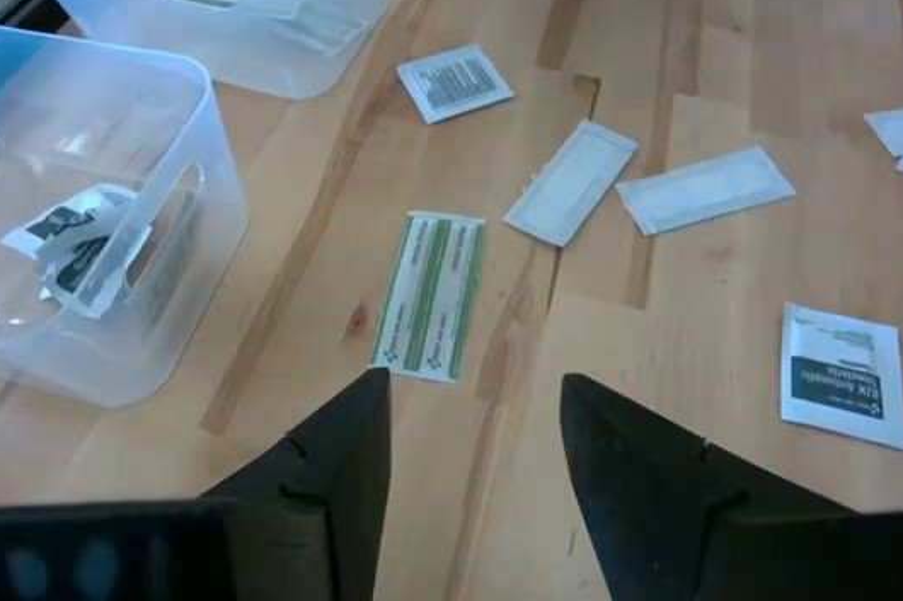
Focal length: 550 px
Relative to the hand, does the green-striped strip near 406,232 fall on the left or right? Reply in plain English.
Measured against the claw, the green-striped strip near 406,232 lies left.

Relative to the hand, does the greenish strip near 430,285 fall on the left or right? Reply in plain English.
Measured against the claw, the greenish strip near 430,285 lies left.

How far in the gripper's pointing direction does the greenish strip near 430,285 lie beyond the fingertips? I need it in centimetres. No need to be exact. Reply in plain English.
The remaining forward travel before the fingers are even with the greenish strip near 430,285 is 16 centimetres.

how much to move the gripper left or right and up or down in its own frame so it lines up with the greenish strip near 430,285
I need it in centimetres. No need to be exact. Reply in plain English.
To line the gripper up with the greenish strip near 430,285 in its own frame, it should move 1 centimetre left and 3 centimetres down.

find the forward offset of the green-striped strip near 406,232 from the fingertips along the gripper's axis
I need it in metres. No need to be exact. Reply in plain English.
Ignoring sideways offset, the green-striped strip near 406,232 is ahead of the fingertips along the gripper's pointing direction by 0.18 metres.

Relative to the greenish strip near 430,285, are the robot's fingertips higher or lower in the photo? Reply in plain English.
In the photo, the robot's fingertips appear lower than the greenish strip near 430,285.

